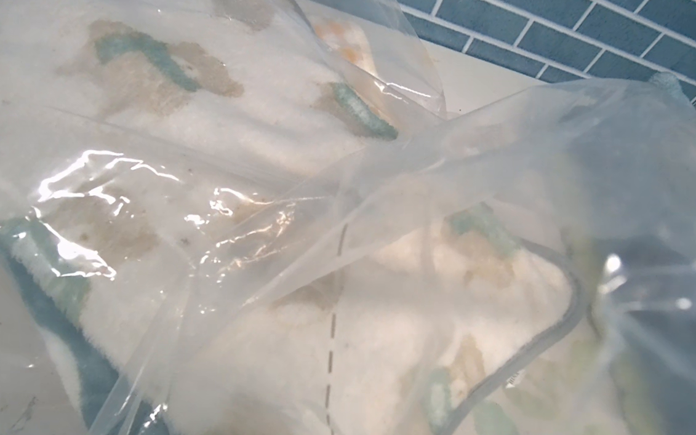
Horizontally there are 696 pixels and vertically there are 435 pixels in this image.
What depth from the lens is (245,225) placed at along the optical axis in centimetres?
18.2

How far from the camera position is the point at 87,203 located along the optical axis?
0.17 meters

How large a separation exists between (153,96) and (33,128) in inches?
1.84

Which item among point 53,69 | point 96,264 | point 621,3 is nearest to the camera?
point 96,264

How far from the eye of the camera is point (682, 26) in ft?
1.79

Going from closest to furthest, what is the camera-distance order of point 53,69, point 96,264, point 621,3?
point 96,264, point 53,69, point 621,3

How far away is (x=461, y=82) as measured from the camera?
47.8 cm

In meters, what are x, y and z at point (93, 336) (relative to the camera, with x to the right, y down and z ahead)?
(-0.098, 0.044, 0.161)

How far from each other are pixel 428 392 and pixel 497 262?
0.08 metres

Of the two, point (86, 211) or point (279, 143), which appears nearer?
point (86, 211)

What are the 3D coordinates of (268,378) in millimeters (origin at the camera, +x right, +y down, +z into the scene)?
(-33, 63, 167)

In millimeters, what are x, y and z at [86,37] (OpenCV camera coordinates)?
(-115, -73, 197)

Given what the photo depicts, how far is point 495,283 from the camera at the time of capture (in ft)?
0.73

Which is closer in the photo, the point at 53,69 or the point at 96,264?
the point at 96,264

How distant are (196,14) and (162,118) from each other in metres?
0.07

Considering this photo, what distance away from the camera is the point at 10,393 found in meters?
0.19

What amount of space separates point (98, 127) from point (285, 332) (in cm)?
11.1

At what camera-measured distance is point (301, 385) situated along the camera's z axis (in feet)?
0.56

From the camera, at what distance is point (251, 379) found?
16.6 cm

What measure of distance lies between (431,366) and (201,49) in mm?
185

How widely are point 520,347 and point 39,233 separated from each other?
0.23m

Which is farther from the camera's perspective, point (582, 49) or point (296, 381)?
point (582, 49)

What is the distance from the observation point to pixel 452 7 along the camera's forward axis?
503mm
